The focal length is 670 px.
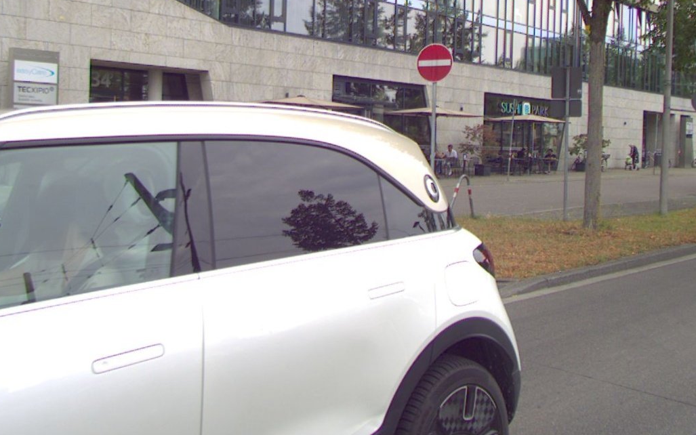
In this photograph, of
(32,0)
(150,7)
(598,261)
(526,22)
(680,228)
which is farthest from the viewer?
(526,22)

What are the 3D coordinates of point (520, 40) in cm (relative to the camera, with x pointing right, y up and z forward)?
(922, 917, 3607)

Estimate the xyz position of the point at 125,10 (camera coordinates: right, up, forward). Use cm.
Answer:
(-654, 582, 1875)

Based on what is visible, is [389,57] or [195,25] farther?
[389,57]

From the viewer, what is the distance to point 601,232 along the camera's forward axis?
37.1ft

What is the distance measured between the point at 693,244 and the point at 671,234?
36 cm

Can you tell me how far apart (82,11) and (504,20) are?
70.0 feet

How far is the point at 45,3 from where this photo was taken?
56.2 ft

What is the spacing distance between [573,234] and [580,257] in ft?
8.09

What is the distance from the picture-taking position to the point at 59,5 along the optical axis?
17399mm

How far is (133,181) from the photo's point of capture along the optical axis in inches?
83.8

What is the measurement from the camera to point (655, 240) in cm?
1051

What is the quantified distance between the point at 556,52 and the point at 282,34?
19.2 metres

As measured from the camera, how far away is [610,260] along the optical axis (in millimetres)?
8962

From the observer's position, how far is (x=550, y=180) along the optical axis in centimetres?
2773

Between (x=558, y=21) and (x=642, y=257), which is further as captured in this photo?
(x=558, y=21)

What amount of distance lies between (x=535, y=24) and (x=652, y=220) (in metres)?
23.7

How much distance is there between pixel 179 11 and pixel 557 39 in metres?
23.3

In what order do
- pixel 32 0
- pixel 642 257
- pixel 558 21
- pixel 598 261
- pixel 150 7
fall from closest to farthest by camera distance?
pixel 598 261
pixel 642 257
pixel 32 0
pixel 150 7
pixel 558 21

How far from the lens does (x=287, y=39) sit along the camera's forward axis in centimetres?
2303

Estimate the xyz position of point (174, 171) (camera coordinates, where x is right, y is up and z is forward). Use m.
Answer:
(-0.53, 0.13, 2.00)

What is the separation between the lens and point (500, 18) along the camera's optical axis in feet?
106

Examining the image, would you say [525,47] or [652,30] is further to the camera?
[525,47]
